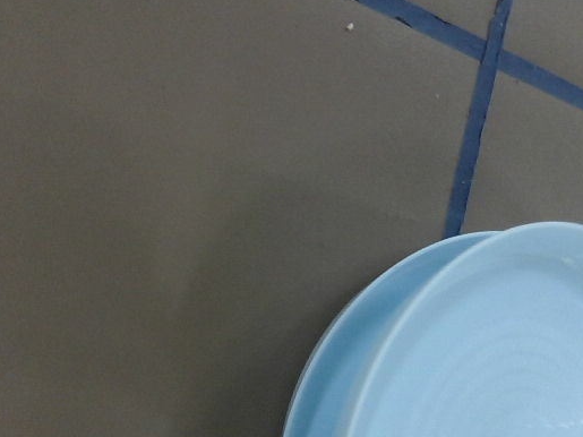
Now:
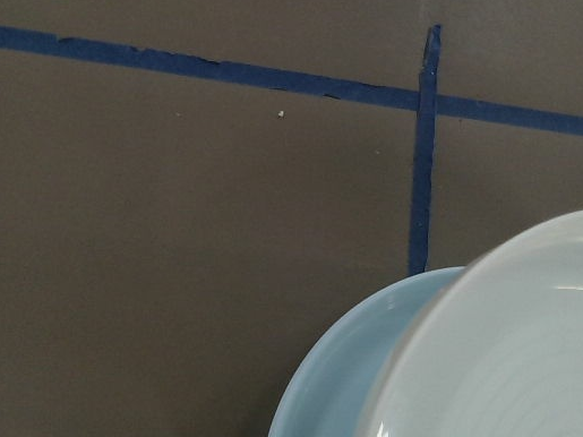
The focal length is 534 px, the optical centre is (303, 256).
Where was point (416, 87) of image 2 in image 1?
[484, 35]
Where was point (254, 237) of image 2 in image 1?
[299, 161]
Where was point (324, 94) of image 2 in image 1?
[396, 17]
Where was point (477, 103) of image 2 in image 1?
[534, 68]
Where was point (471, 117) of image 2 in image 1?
[527, 81]
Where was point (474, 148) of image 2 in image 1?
[523, 115]
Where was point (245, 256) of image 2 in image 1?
[286, 181]
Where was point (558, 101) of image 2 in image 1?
out of view
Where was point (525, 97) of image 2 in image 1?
[575, 74]
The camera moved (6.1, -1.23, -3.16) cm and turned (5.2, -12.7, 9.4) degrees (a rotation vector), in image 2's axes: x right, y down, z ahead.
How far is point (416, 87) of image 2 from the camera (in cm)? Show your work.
Match in image 1: (484, 35)
Lens distortion: small
Without the rotation = (484, 35) rotated by (-5.2, 12.7, -9.4) degrees = (580, 34)
Disparity in x = 580 - 416 = 164 px
Pixels from centre = 580 - 303 = 277 px
Depth = (focal length · move right - pixels from centre · move ahead) / disparity = (534 · 6.1 - 277 · (-3.16)) / 164 = (3257.4 - (-875.32)) / 164 = 4132.72 / 164 = 25.2 cm
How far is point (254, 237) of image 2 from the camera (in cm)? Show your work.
Match in image 1: (299, 161)
Lens distortion: small
Without the rotation = (299, 161) rotated by (-5.2, 12.7, -9.4) degrees = (406, 201)
Disparity in x = 406 - 254 = 152 px
Pixels from centre = 406 - 303 = 103 px
Depth = (focal length · move right - pixels from centre · move ahead) / disparity = (534 · 6.1 - 103 · (-3.16)) / 152 = (3257.4 - (-325.48)) / 152 = 3582.88 / 152 = 23.6 cm
